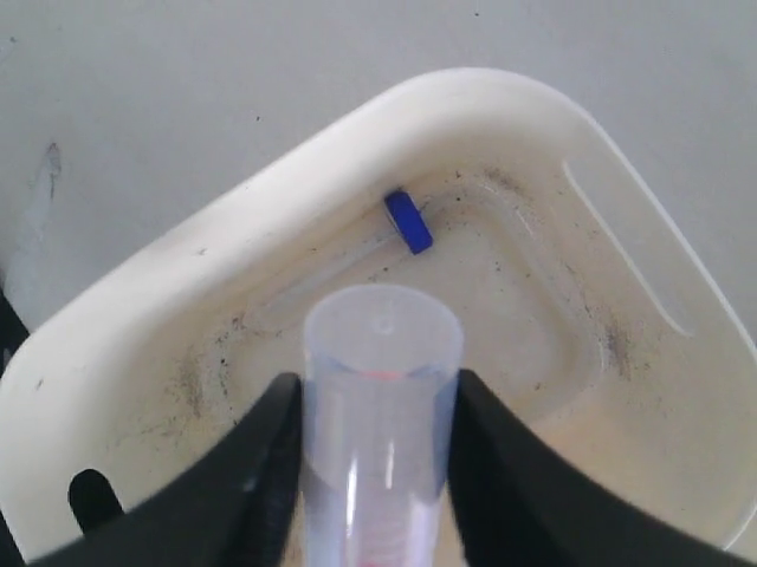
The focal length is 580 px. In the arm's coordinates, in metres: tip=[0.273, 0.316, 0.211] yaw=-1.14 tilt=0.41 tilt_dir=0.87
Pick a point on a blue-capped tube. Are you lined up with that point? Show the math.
Blue-capped tube: pixel (405, 222)
Where the gripper would land: (374, 414)
Offset right in the image ≈ -0.017 m, after correcting for the viewing angle (in raw pixels, the point is right of the landing spot)
Offset up in the image ≈ 0.055 m
Image right, in the arm's axes = (cos(yaw), sin(yaw)) = (cos(-1.14), sin(-1.14)) = (0.418, -0.909)
Image up, in the arm's axes = (-sin(yaw), cos(yaw)) = (0.909, 0.418)
Move = offset right × image right + offset up × image up = -0.017 × (0.418, -0.909) + 0.055 × (0.909, 0.418) = (0.043, 0.038) m
Target = tip + move = (0.273, 0.316) + (0.043, 0.038) = (0.316, 0.354) m
Distance to move = √(0.043² + 0.038²) = 0.057 m
Lined up (within 0.02 m)? 0.057 ≥ 0.02, so no
